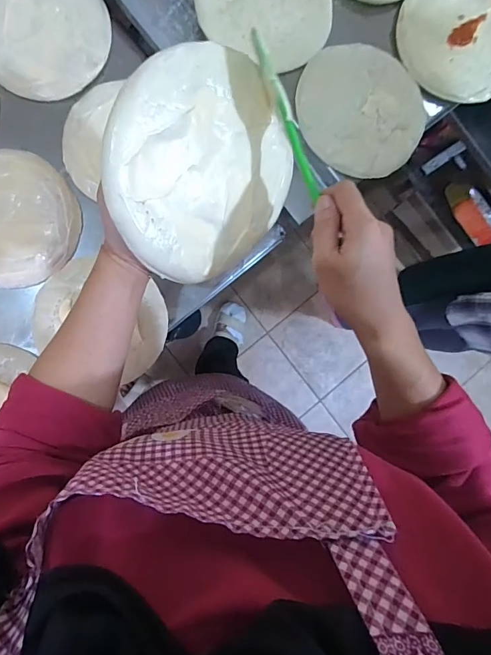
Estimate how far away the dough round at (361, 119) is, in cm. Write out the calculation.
Edges: (360, 43), (360, 179)
True span ~ 20.1 cm
Span in the image = 179 - 43 = 136 px
Focal length ~ 400 px
Depth = focal length * true span / span in the image = 400 * 20.1 / 136 = 59.1 cm
